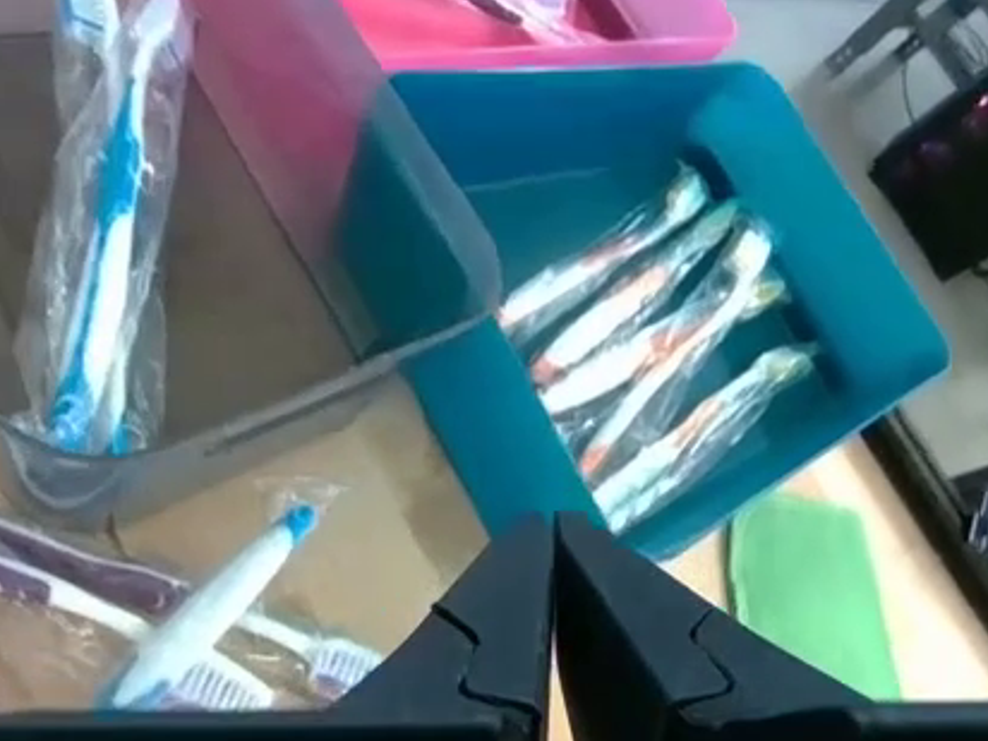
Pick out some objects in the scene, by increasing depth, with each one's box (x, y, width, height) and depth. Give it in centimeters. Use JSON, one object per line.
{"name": "blue and white toothbrush", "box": [96, 506, 223, 204], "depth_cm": 19.9}
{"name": "green cloth", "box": [727, 494, 175, 206], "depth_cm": 35.6}
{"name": "teal plastic bin", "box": [391, 65, 556, 494], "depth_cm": 37.3}

